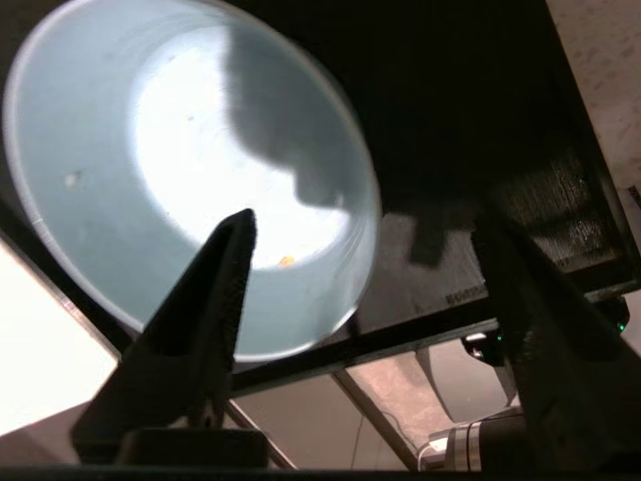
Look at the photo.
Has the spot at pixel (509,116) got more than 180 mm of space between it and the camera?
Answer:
No.
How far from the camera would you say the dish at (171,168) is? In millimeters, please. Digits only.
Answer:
184
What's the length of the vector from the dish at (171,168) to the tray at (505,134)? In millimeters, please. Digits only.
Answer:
133
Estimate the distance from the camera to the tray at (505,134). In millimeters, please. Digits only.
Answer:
146
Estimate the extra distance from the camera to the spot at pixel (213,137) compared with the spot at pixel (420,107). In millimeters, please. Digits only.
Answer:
26
